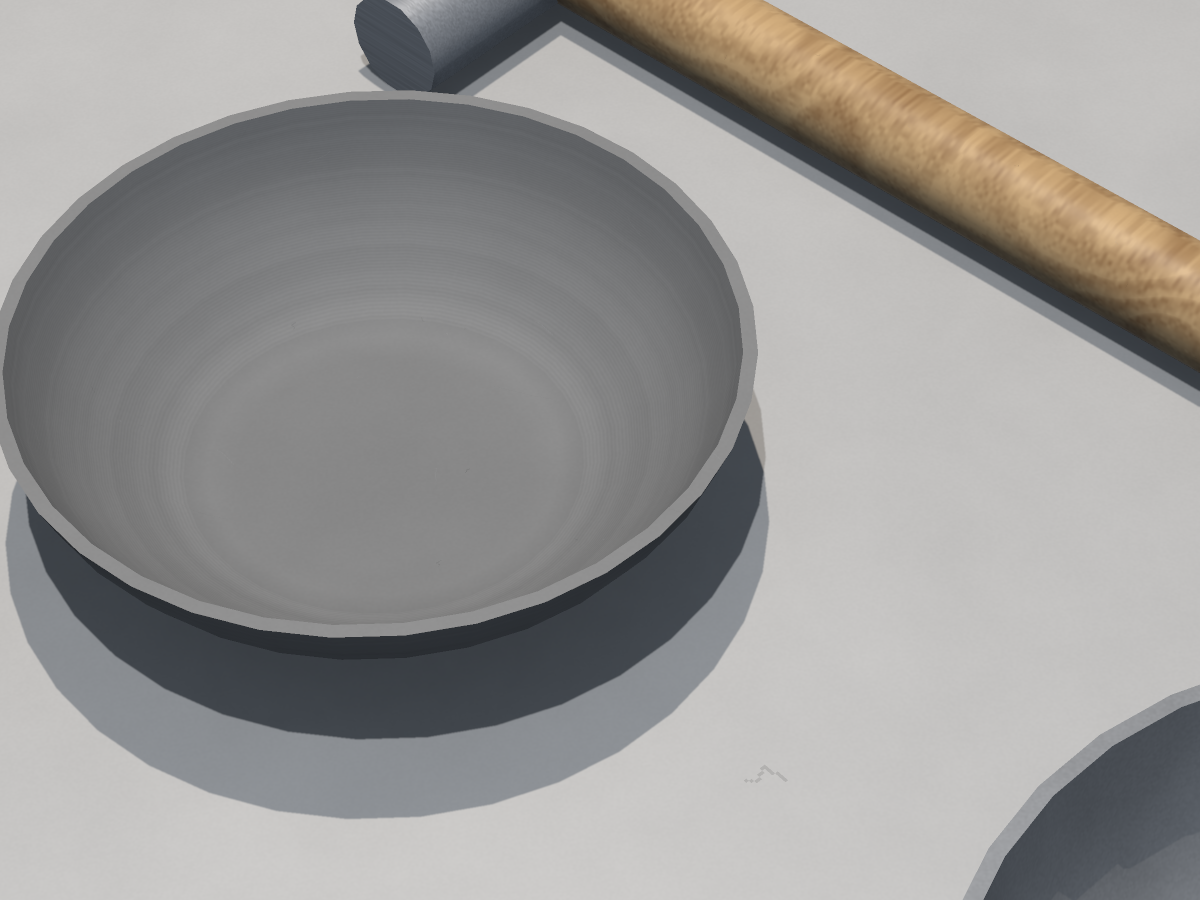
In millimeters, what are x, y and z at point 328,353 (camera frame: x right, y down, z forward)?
(-59, -21, 628)

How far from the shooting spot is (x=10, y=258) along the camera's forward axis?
0.654 meters

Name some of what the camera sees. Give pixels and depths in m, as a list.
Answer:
- bowl (374, 371): 0.624 m

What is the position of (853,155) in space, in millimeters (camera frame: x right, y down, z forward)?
(58, -67, 657)

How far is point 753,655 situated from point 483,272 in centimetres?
11.4

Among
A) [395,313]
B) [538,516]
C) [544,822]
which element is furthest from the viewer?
[395,313]

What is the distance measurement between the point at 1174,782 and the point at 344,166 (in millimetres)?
239

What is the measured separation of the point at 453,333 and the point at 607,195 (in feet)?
0.150

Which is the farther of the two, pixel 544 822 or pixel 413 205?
pixel 413 205

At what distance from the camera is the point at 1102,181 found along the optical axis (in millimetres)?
672

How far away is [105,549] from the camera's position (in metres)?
0.563

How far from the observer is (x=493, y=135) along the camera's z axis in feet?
2.068

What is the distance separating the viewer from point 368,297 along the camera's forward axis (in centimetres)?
63.5

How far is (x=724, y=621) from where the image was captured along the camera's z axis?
0.582 metres

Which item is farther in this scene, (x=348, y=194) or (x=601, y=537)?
(x=348, y=194)

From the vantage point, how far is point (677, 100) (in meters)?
0.692

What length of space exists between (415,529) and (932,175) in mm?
146

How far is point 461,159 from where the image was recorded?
24.97 inches
